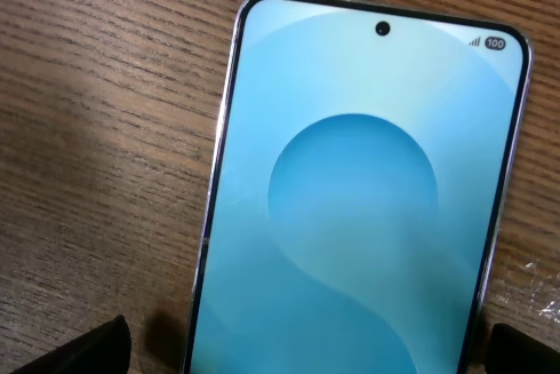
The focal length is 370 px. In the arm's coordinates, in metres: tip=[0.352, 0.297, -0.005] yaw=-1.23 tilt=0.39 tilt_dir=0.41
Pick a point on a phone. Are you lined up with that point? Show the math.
Phone: at (374, 97)
Spot straight below the gripper: (307, 339)
Offset right in the picture ≈ 0.015 m
Offset up in the picture ≈ 0.061 m
Picture right, in the arm's axes = (cos(yaw), sin(yaw)) = (cos(-1.23), sin(-1.23)) = (0.334, -0.942)
Picture up, in the arm's axes = (-sin(yaw), cos(yaw)) = (0.942, 0.334)
Move = offset right × picture right + offset up × picture up = 0.015 × (0.334, -0.942) + 0.061 × (0.942, 0.334) = (0.062, 0.006) m
New position = tip + move = (0.352, 0.297) + (0.062, 0.006) = (0.414, 0.303) m
Length of the move = √(0.062² + 0.006²) = 0.062 m
Lined up (within 0.02 m)? 0.062 ≥ 0.02, so no
